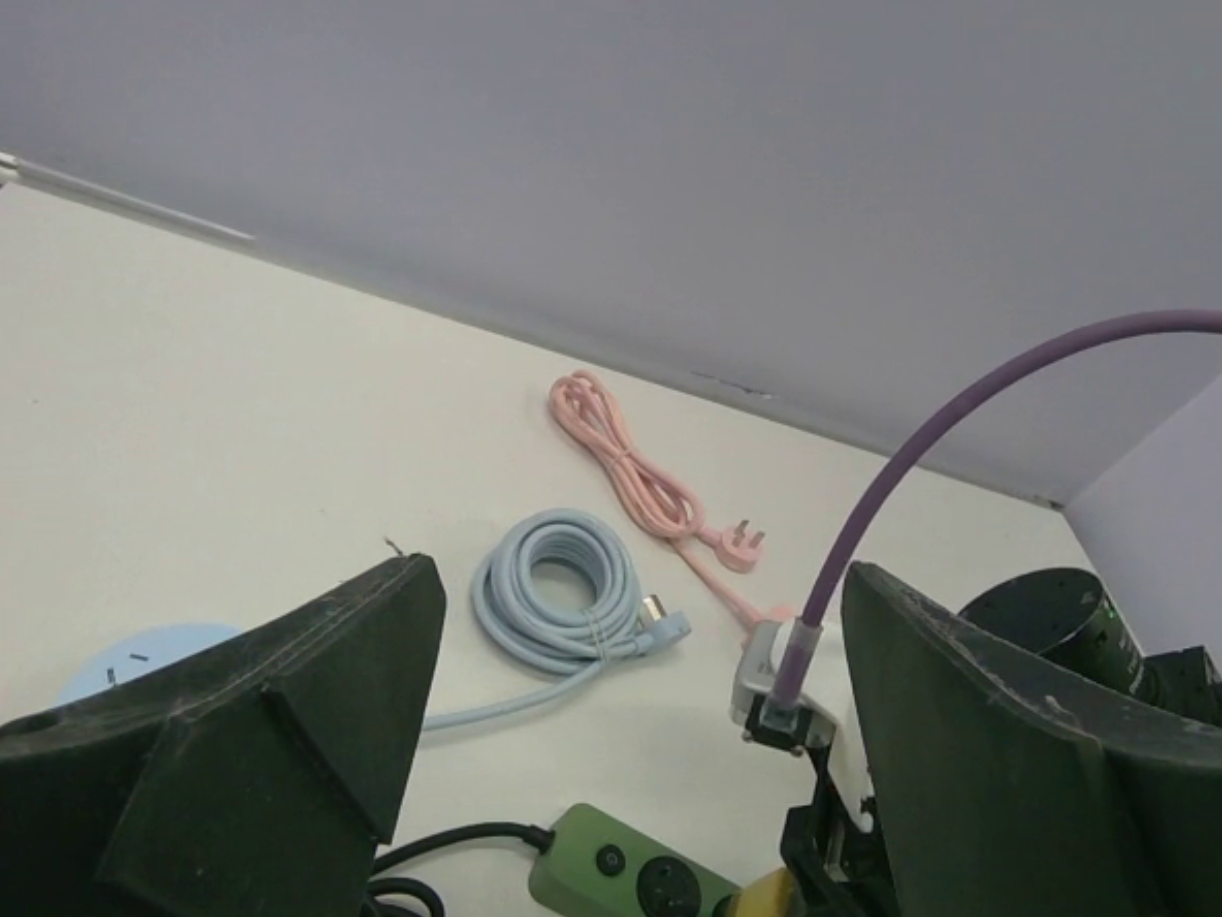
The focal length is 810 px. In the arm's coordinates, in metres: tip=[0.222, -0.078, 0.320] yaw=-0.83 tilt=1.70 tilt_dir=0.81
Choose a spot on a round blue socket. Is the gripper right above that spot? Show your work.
Round blue socket: pixel (151, 649)
Where the gripper would land: below the picture
Error right in the picture: about -0.128 m
Error up in the picture: about 0.125 m
Picture right, in the arm's axes = (cos(yaw), sin(yaw)) = (cos(-0.83), sin(-0.83)) = (0.675, -0.738)
Picture up, in the arm's axes = (-sin(yaw), cos(yaw)) = (0.738, 0.675)
Move = error right * picture right + error up * picture up = -0.128 * (0.675, -0.738) + 0.125 * (0.738, 0.675) = (0.006, 0.179) m
Goal = tip + move = (0.222, -0.078) + (0.006, 0.179) = (0.228, 0.101) m
Length of the move = sqrt(0.006^2 + 0.179^2) = 0.179 m
Lined up (within 0.02 m)? 0.179 >= 0.02, so no
